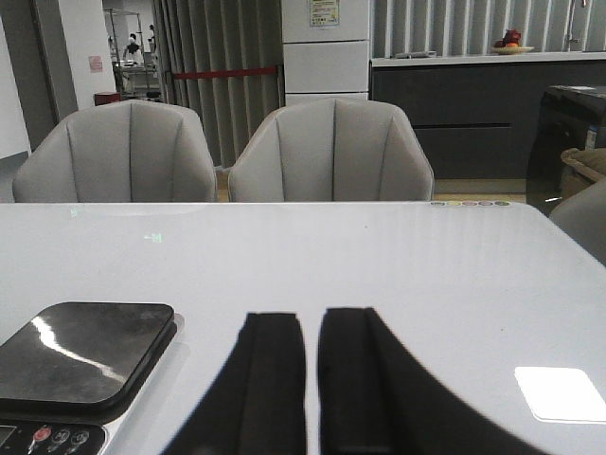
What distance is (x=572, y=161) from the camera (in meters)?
1.504

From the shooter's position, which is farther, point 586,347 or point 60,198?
point 60,198

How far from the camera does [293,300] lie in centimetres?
54.3

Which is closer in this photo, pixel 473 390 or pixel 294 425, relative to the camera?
pixel 294 425

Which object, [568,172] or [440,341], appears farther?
[568,172]

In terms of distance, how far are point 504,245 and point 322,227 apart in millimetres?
271

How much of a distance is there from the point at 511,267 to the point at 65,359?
514mm

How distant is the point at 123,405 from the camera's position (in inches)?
13.89

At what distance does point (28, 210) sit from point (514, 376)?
87.6 centimetres

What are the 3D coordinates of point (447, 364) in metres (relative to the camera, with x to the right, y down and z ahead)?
(0.134, 0.134, 0.426)

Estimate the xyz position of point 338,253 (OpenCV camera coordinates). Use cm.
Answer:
(5.4, 5.3, 66.2)

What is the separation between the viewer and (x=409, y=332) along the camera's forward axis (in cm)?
47.5

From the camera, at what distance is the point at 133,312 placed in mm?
458

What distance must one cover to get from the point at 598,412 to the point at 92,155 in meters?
1.159

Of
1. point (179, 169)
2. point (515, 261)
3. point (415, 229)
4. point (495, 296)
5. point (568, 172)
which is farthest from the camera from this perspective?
point (568, 172)

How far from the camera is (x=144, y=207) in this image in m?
0.897

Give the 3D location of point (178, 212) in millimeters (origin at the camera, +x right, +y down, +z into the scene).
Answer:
(-224, -7, 859)

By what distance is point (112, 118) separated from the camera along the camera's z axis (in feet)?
3.950

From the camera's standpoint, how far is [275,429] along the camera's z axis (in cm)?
7.9

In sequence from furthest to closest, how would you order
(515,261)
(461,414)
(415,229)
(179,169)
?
(179,169), (415,229), (515,261), (461,414)

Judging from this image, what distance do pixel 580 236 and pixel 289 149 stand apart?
2.158ft

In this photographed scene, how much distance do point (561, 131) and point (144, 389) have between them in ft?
6.170

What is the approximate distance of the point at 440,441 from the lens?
71 mm
